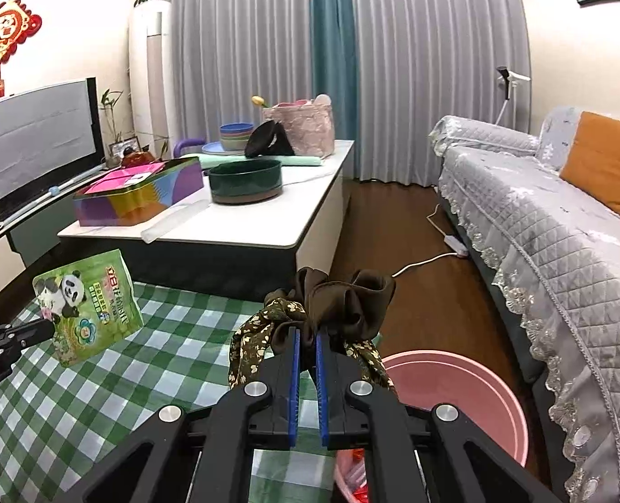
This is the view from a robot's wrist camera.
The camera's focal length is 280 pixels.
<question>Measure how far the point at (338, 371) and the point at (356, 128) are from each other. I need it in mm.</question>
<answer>2123 mm</answer>
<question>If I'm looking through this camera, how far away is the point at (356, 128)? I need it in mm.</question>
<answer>1940 mm</answer>
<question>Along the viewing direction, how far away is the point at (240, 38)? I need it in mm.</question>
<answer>1685 mm</answer>
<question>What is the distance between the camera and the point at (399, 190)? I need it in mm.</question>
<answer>1930 mm</answer>
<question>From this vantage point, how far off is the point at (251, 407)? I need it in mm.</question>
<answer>68 mm</answer>
